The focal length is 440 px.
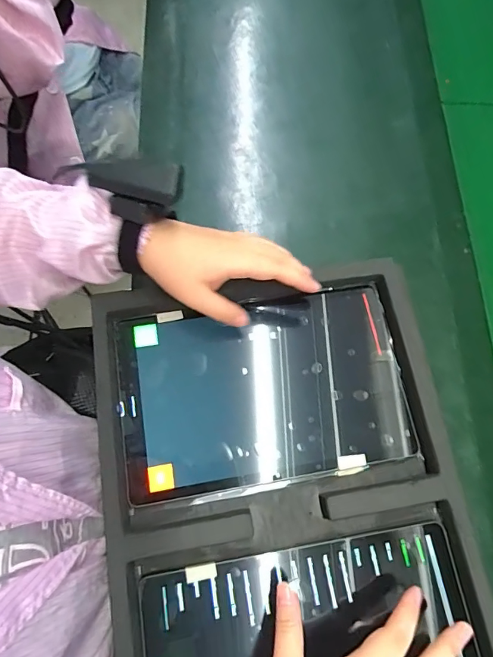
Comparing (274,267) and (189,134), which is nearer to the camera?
(274,267)

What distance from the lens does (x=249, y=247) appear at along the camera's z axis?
1.211 ft

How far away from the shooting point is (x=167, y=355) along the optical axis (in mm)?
400

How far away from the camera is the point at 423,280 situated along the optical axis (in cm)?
49.8

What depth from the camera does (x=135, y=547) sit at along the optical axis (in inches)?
13.50

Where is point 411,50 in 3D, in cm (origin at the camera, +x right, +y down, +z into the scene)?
(22.4, -37.8, 59.7)

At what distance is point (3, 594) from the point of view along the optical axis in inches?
10.47

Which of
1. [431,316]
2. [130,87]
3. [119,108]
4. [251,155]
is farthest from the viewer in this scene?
[130,87]

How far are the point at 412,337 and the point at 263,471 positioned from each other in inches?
7.43

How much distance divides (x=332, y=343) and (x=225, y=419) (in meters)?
0.12

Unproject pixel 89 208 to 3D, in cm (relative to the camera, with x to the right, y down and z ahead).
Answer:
(-12.4, -9.4, 34.4)

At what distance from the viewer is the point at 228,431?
15.19 inches

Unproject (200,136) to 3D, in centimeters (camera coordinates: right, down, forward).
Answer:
(-5.8, -24.5, 56.0)

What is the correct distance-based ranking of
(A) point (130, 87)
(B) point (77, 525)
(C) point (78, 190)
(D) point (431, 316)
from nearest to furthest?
(C) point (78, 190) < (B) point (77, 525) < (D) point (431, 316) < (A) point (130, 87)

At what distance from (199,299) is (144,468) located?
0.15 meters

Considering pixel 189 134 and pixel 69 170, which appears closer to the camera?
pixel 69 170

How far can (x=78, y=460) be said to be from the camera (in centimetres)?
38.6

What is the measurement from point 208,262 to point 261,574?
0.848ft

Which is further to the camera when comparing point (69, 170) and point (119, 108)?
point (119, 108)

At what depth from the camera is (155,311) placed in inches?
16.24

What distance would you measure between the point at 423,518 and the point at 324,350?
0.17 metres

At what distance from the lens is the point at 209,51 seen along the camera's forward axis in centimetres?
58.4

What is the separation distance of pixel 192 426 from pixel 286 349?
0.11m
